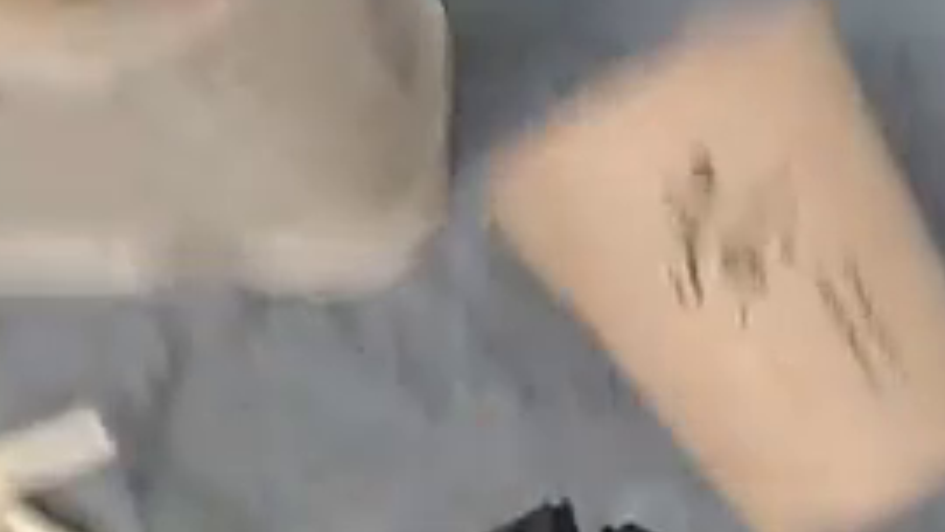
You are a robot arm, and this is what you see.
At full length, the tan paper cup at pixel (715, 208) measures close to 8.9cm.
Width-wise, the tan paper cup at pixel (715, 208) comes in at 6.0cm.
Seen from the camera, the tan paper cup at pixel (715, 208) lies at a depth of 26.7cm.
